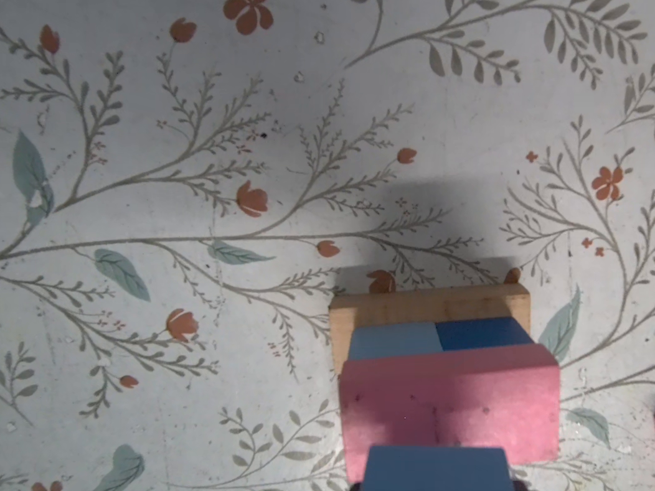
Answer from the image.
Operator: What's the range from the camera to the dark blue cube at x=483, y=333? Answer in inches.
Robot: 5.3 in
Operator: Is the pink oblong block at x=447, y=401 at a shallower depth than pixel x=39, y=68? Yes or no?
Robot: yes
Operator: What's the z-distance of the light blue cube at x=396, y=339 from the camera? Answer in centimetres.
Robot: 13.8 cm
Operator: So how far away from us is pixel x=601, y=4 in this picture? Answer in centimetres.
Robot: 13.6 cm
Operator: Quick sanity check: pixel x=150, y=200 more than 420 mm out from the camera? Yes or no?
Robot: no
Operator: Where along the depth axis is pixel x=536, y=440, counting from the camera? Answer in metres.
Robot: 0.104 m
